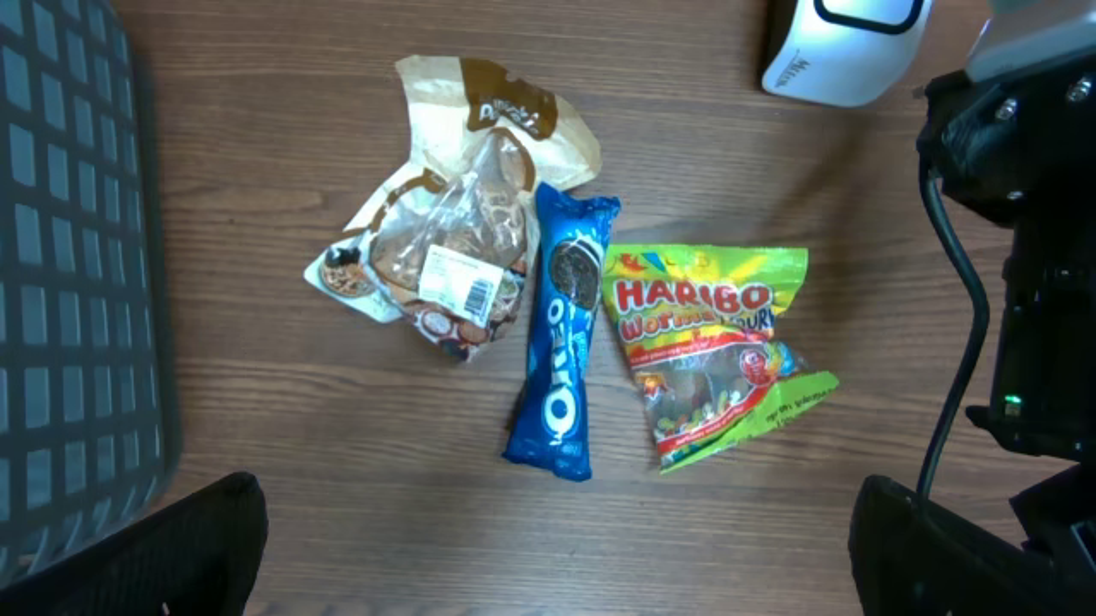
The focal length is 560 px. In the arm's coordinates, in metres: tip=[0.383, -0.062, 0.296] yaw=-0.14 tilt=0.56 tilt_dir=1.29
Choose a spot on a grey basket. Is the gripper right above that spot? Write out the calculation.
Grey basket: at (89, 413)
Going straight down, the gripper lands at: (510, 398)
Offset right in the picture ~ -0.212 m
Offset up in the picture ~ -0.003 m
Picture right, in the arm's axes = (cos(yaw), sin(yaw)) = (cos(-0.14), sin(-0.14)) = (0.990, -0.140)
Picture up, in the arm's axes = (-sin(yaw), cos(yaw)) = (0.140, 0.990)
Move = offset right * picture right + offset up * picture up = -0.212 * (0.990, -0.140) + (-0.003) * (0.140, 0.990) = (-0.210, 0.027) m
Goal = tip + move = (0.383, -0.062) + (-0.210, 0.027) = (0.173, -0.035) m
Distance to move = sqrt((-0.210)**2 + 0.027**2) = 0.212 m
Lined up (within 0.02 m)? 0.212 >= 0.02, so no
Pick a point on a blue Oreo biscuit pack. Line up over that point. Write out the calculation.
Blue Oreo biscuit pack: at (550, 444)
Going straight down, the gripper lands at: (510, 398)
Offset right in the picture ~ 0.025 m
Offset up in the picture ~ -0.027 m
Picture right, in the arm's axes = (cos(yaw), sin(yaw)) = (cos(-0.14), sin(-0.14)) = (0.990, -0.140)
Picture up, in the arm's axes = (-sin(yaw), cos(yaw)) = (0.140, 0.990)
Move = offset right * picture right + offset up * picture up = 0.025 * (0.990, -0.140) + (-0.027) * (0.140, 0.990) = (0.021, -0.030) m
Goal = tip + move = (0.383, -0.062) + (0.021, -0.030) = (0.404, -0.092) m
Distance to move = sqrt(0.021**2 + (-0.030)**2) = 0.037 m
Lined up before moving (within 0.02 m)? 0.037 >= 0.02, so no
